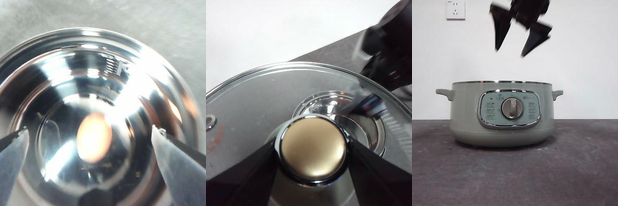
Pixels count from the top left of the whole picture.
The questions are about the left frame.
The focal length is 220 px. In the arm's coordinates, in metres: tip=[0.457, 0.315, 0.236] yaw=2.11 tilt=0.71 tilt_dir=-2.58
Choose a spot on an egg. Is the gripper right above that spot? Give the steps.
Egg: pixel (94, 137)
Going straight down, the gripper lands at: (95, 150)
Gap right in the picture ~ -0.001 m
Gap up in the picture ~ 0.016 m
Picture right, in the arm's axes = (cos(yaw), sin(yaw)) = (cos(2.11), sin(2.11)) = (-0.513, 0.858)
Picture up, in the arm's axes = (-sin(yaw), cos(yaw)) = (-0.858, -0.513)
Move = gap right * picture right + gap up * picture up = -0.001 * (-0.513, 0.858) + 0.016 * (-0.858, -0.513) = (-0.013, -0.009) m
Goal = tip + move = (0.457, 0.315) + (-0.013, -0.009) = (0.444, 0.306) m
Length of the move = sqrt((-0.013)**2 + (-0.009)**2) = 0.016 m
Lined up (within 0.02 m)? 0.016 < 0.02, so yes
